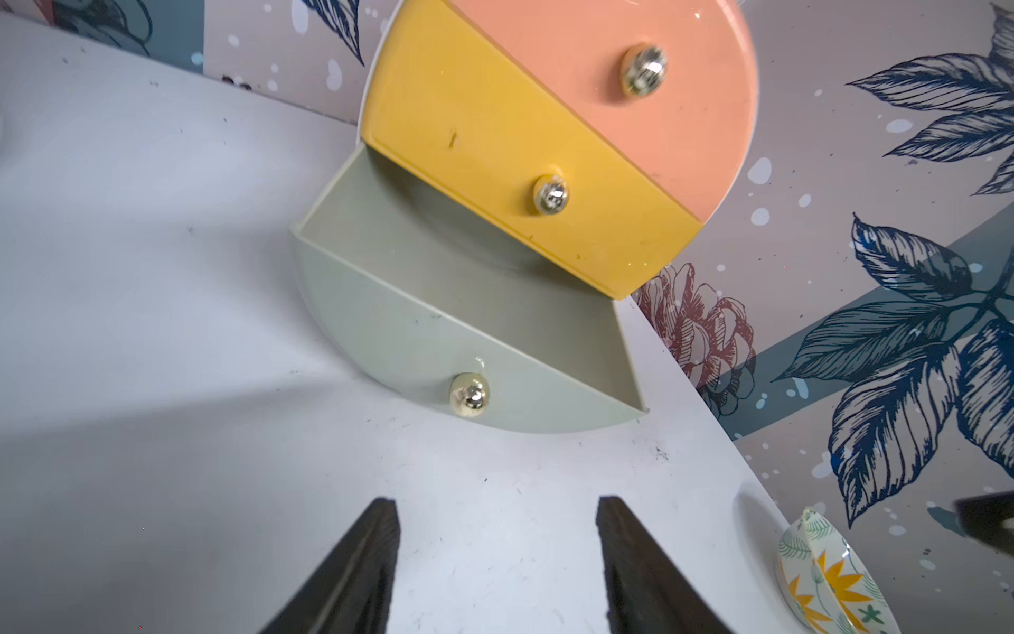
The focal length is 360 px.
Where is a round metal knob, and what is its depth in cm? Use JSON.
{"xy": [642, 67], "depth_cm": 17.8}
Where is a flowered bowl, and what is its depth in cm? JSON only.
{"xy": [808, 551], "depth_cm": 33.2}
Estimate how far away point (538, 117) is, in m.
0.209
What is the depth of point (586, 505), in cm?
27.7
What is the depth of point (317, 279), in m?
0.163
